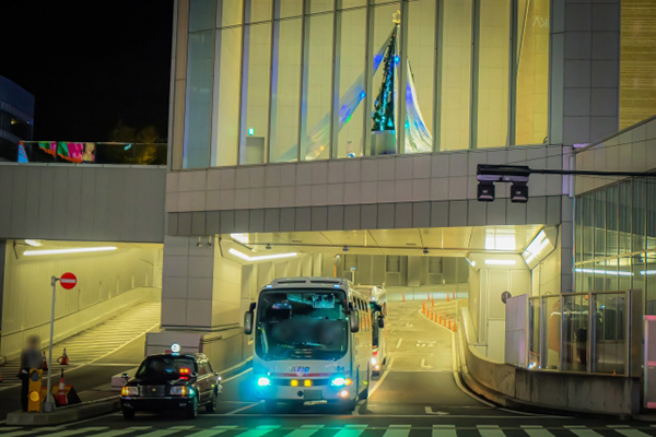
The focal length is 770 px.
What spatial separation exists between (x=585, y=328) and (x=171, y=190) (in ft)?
64.8

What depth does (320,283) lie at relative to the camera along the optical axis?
20.1 meters

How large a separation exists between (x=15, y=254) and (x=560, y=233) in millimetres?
24228

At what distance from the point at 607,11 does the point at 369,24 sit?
8.97m

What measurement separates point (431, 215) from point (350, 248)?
11624 mm

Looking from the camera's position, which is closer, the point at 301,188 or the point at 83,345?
the point at 301,188

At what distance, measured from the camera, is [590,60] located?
2581 centimetres

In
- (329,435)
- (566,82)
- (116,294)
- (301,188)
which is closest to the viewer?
(329,435)

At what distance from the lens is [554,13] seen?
2620 centimetres

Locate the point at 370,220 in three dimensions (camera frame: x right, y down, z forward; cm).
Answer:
(161, 6, 2931)

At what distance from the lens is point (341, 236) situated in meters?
33.3

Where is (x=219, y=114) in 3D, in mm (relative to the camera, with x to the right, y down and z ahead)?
(-4672, -4484, 32938)

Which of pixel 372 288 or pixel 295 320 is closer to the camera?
pixel 295 320

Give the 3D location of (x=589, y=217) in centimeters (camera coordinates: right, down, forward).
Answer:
(830, -2, 2431)

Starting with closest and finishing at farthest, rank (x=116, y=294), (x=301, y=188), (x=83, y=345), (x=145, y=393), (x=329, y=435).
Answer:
1. (x=329, y=435)
2. (x=145, y=393)
3. (x=301, y=188)
4. (x=83, y=345)
5. (x=116, y=294)

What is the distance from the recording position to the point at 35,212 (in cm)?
3447

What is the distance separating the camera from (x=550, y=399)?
2011 cm

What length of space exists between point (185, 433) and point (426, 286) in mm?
66153

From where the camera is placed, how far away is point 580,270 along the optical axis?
24750 mm

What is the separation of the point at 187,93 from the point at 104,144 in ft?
15.8

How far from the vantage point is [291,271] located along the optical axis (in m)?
52.8

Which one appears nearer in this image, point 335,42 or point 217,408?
point 217,408

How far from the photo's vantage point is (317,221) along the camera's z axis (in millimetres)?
30422
